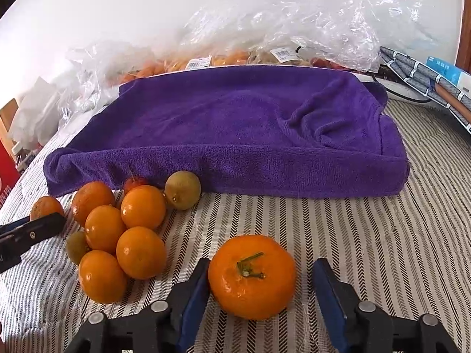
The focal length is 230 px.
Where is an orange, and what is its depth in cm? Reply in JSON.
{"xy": [251, 273], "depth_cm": 9.2}
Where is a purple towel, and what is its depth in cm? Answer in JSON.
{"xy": [255, 130], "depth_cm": 21.0}
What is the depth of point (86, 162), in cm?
15.8
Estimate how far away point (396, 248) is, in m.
0.13
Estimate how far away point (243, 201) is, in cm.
16.1
